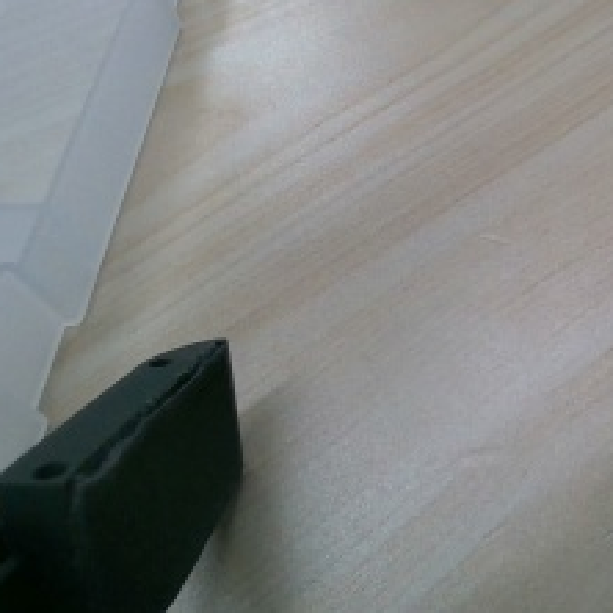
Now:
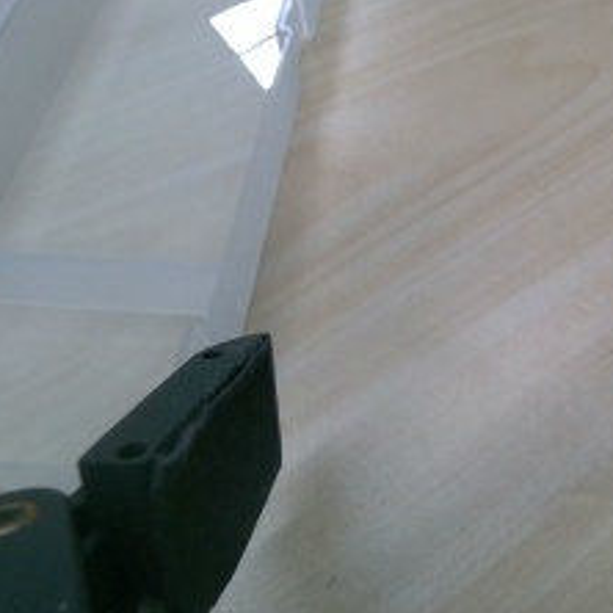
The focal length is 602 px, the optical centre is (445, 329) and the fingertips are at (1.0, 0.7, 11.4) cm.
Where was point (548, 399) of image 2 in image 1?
[453, 345]
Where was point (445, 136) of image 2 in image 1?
[344, 65]
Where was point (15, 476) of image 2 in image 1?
out of view
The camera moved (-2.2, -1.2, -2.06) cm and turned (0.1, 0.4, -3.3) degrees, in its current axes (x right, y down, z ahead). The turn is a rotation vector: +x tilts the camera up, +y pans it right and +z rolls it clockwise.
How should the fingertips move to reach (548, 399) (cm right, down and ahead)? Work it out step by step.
Match in image 1: (453, 345)
Lens distortion: small
Corrected for the turn = (453, 345) rotated by (-0.1, -0.4, 3.3) degrees = (448, 346)
Disparity in x = 448 − 548 = -100 px
Pixels from centre = 448 − 445 = 3 px
Depth = (focal length × move right − pixels from centre × move ahead) / disparity = (602 × (-2.2) − 3 × (-2.06)) / (-100) = (-1324.4 − (-6.18)) / (-100) = -1318.22 / (-100) = 13.2 cm
Right of the camera = (x − centre x) × depth / focal length = (548 − 445) × 13.2 / 602 = 2.3 cm
Down from the camera = (y − centre y) × depth / focal length = (399 − 329) × 13.2 / 602 = 1.5 cm
Offset = (right, down, depth) − fingertips = (2.3, 1.5, 13.2) − (1.0, 0.7, 11.4) = (1.3, 0.8, 1.8) cm
Between the fingers? maybe
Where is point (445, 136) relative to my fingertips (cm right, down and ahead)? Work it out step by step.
Match in image 1: (344, 65)
Lens distortion: small
Corrected for the turn = (344, 65) rotated by (-0.1, -0.4, 3.3) degrees = (355, 60)
Disparity in x = 355 − 445 = -90 px
Pixels from centre = 355 − 445 = -90 px
Depth = (focal length × move right − pixels from centre × move ahead) / disparity = (602 × (-2.2) − (-90) × (-2.06)) / (-90) = (-1324.4 − 185.4) / (-90) = -1509.8 / (-90) = 16.8 cm
Right of the camera = (x − centre x) × depth / focal length = (445 − 445) × 16.8 / 602 = 0.0 cm
Down from the camera = (y − centre y) × depth / focal length = (136 − 329) × 16.8 / 602 = -5.4 cm
Offset = (right, down, depth) − fingertips = (0.0, -5.4, 16.8) − (1.0, 0.7, 11.4) = (-1.0, -6.1, 5.4) cm
Between the fingers? no
